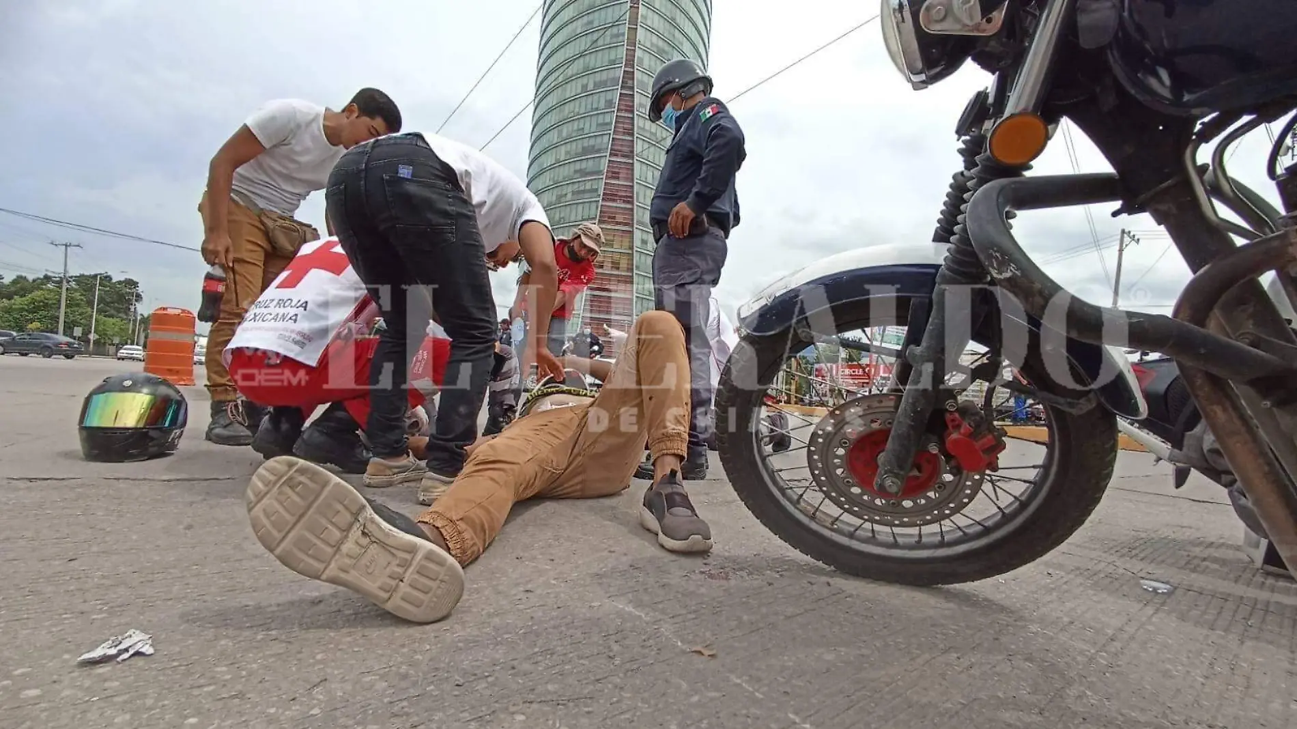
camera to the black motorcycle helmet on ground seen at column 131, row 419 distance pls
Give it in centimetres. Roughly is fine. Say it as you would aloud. one hundred ninety-three centimetres
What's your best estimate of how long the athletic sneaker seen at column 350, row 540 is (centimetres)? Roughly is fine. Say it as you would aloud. thirty-two centimetres
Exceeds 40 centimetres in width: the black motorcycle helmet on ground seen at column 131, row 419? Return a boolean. false
